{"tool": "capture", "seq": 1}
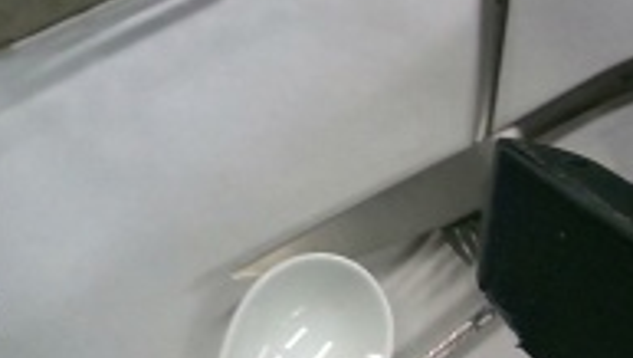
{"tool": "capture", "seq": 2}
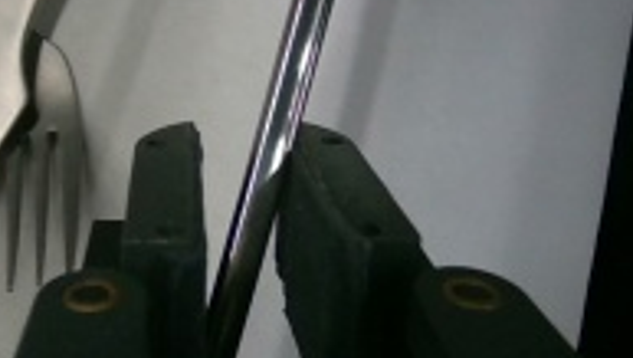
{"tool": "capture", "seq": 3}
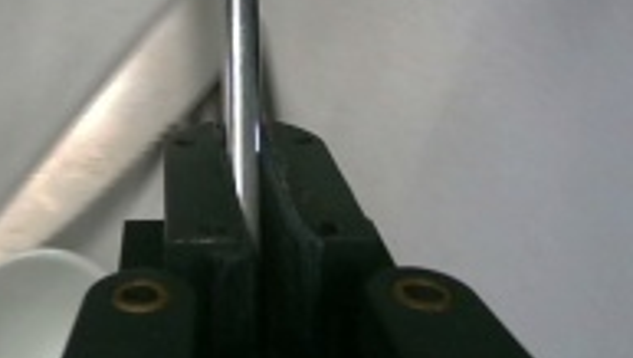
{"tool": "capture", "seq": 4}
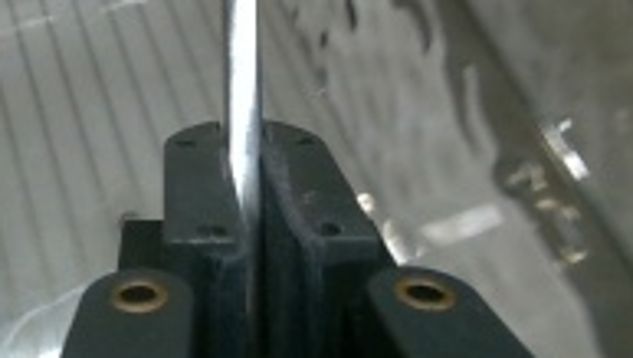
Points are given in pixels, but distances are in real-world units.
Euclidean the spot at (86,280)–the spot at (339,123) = 9.1 cm
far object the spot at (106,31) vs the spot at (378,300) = the spot at (106,31)
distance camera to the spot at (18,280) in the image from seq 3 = 15.5 cm
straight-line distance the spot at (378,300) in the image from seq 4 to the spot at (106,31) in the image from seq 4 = 17.5 cm
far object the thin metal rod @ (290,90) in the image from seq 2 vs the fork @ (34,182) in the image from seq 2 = the fork
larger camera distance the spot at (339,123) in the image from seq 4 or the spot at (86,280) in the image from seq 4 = the spot at (339,123) in the image from seq 4
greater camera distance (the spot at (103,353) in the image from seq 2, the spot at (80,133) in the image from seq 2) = the spot at (80,133) in the image from seq 2
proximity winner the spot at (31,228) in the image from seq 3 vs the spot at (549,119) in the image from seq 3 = the spot at (31,228) in the image from seq 3
